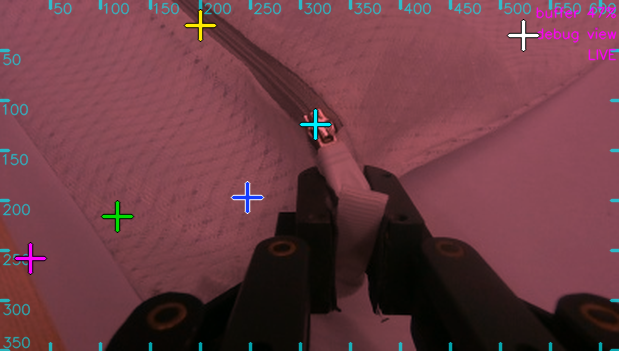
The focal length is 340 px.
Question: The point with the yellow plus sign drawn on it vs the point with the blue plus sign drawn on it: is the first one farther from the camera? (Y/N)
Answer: Y.

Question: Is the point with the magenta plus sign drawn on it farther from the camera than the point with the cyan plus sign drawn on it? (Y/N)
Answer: Y.

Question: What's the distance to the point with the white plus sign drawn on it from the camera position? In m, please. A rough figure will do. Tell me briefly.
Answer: About 0.17 meters from the camera.

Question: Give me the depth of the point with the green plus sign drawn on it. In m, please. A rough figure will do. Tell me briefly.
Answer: Estimated at 0.13 meters.

